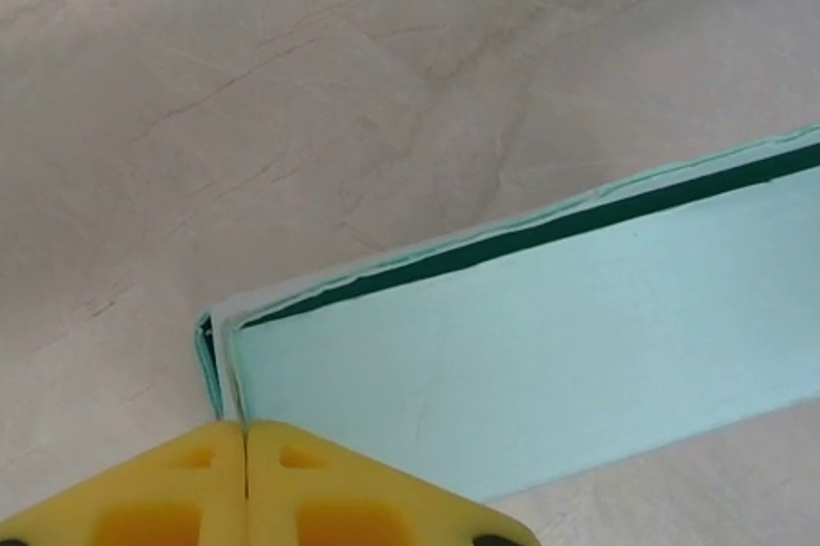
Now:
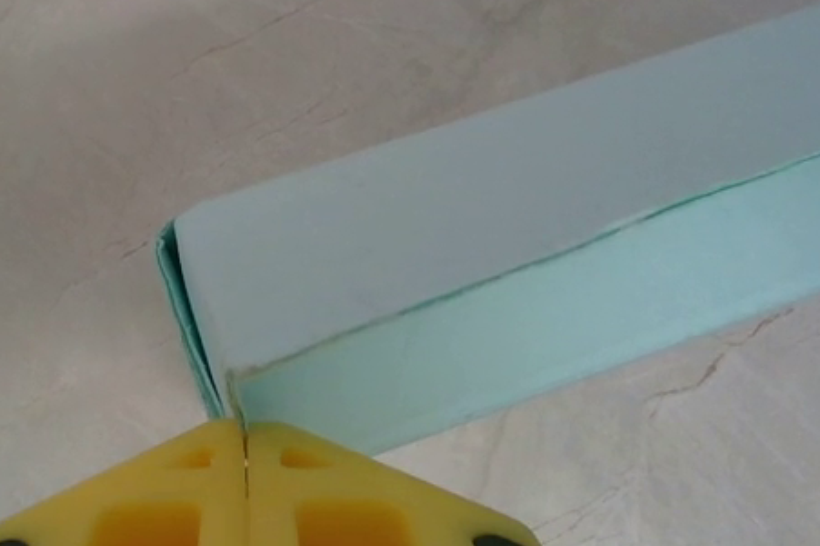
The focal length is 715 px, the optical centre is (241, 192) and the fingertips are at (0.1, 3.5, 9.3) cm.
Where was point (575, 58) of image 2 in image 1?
[512, 110]
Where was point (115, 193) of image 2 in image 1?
[81, 255]
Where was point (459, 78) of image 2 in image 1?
[405, 133]
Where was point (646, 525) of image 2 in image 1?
out of view
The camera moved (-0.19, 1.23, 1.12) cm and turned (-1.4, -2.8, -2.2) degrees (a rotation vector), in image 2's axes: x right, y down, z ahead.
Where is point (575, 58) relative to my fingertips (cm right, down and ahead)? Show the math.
Same point in image 1: (512, 110)
Lens distortion: small
Corrected for the turn = (512, 110) rotated by (1.4, 2.8, 2.2) degrees = (557, 102)
Disparity in y = 102 - 58 = 44 px
Pixels from centre = 102 - 192 = -90 px
Depth = (focal length * move down - pixels from centre * move ahead) / disparity = (715 * 1.23 - (-90) * 1.12) / 44 = (879.45 - (-100.8)) / 44 = 980.25 / 44 = 22.3 cm
Right of the camera = (x - centre x) * depth / focal length = (575 - 241) * 22.3 / 715 = 10.4 cm
Down from the camera = (y - centre y) * depth / focal length = (58 - 192) * 22.3 / 715 = -4.2 cm
From the fingertips = (right, down, depth) - fingertips = (10.4, -4.2, 22.3) - (0.1, 3.5, 9.3) = (10.3, -7.7, 13.0) cm
Between the fingers? no
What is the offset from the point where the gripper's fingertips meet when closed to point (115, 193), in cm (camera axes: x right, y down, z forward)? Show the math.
Same point in image 1: (81, 255)
Lens distortion: small
Corrected for the turn = (81, 255) rotated by (1.4, 2.8, 2.2) degrees = (116, 231)
Disparity in y = 231 - 193 = 38 px
Pixels from centre = 231 - 192 = 39 px
Depth = (focal length * move down - pixels from centre * move ahead) / disparity = (715 * 1.23 - 39 * 1.12) / 38 = (879.45 - 43.68) / 38 = 835.77 / 38 = 22.0 cm
Right of the camera = (x - centre x) * depth / focal length = (115 - 241) * 22.0 / 715 = -3.9 cm
Down from the camera = (y - centre y) * depth / focal length = (193 - 192) * 22.0 / 715 = 0.0 cm
From the fingertips = (right, down, depth) - fingertips = (-3.9, 0.0, 22.0) - (0.1, 3.5, 9.3) = (-4.0, -3.5, 12.7) cm
Between the fingers? no
